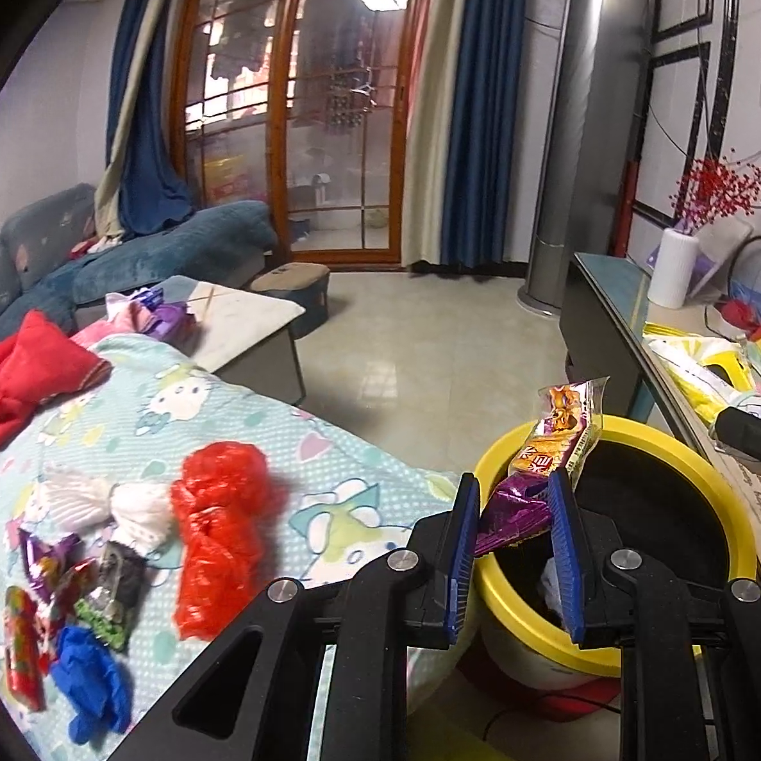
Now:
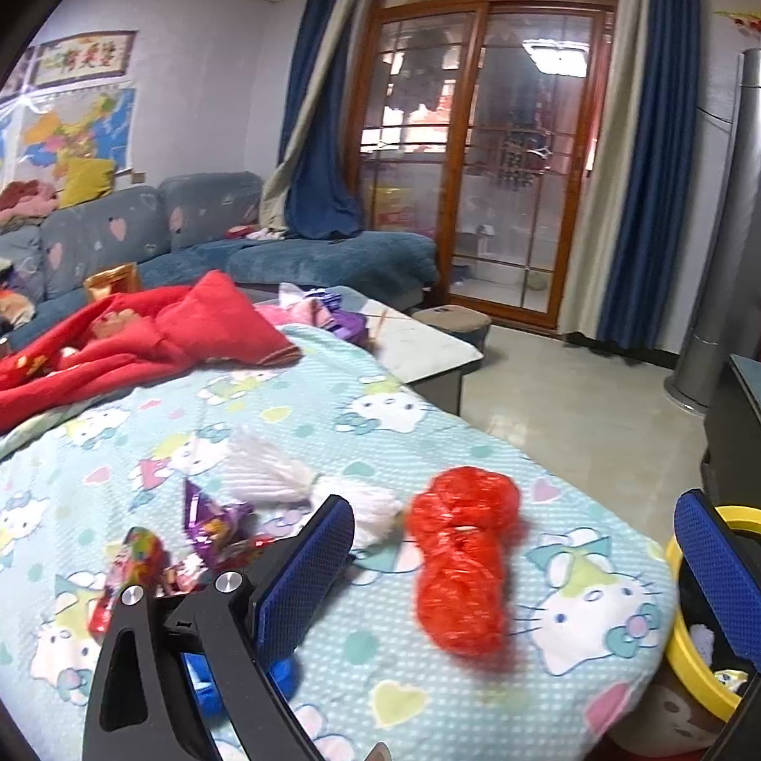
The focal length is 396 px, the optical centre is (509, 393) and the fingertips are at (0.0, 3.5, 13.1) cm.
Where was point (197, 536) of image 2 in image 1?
[35, 578]
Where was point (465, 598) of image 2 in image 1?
[206, 584]
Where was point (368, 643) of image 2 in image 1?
[169, 642]
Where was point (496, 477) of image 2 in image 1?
[234, 449]
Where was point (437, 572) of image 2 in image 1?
[188, 562]
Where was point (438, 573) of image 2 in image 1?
[188, 562]
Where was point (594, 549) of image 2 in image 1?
[361, 502]
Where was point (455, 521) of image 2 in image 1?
[200, 504]
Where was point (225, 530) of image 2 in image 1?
[55, 565]
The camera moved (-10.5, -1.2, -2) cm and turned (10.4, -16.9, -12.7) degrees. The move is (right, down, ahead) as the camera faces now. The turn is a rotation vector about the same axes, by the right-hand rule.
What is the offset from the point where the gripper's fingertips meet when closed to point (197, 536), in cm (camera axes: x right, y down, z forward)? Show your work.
In image 1: (35, 578)
Lens distortion: too large to triangulate
Estimated depth ≈ 16.7 cm
Right of the camera ≈ -18.3 cm
Down from the camera ≈ 8.4 cm
Offset = (right, down, depth) - fingertips = (-18.3, 8.4, 16.7) - (0.0, 3.5, 13.1) = (-18.3, 4.9, 3.6) cm
Would the fingertips close on that exact spot? no
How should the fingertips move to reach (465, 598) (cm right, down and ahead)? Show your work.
In image 1: (206, 584)
Lens distortion: too large to triangulate
Estimated depth ≈ 17.1 cm
Right of the camera ≈ -2.1 cm
Down from the camera ≈ 9.9 cm
Offset = (right, down, depth) - fingertips = (-2.1, 9.9, 17.1) - (0.0, 3.5, 13.1) = (-2.1, 6.4, 4.0) cm
Would the fingertips close on that exact spot? no
